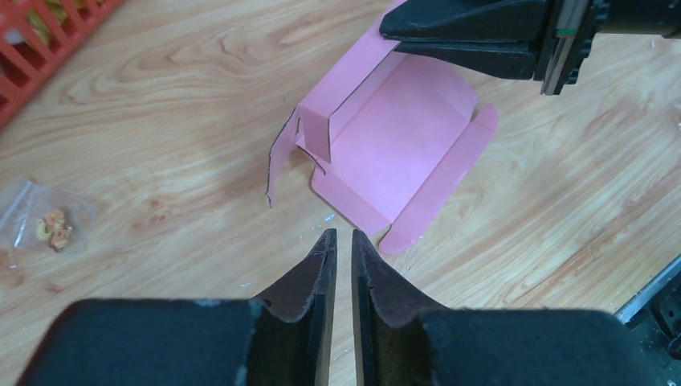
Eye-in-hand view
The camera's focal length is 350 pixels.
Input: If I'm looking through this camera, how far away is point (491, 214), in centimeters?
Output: roughly 31.0 cm
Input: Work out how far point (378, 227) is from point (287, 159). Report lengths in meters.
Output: roughly 0.089 m
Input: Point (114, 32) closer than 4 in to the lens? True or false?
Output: false
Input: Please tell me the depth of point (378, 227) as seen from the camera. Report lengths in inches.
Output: roughly 10.9 in
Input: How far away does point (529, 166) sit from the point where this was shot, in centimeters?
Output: roughly 32.9 cm
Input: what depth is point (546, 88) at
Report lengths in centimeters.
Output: roughly 18.7 cm
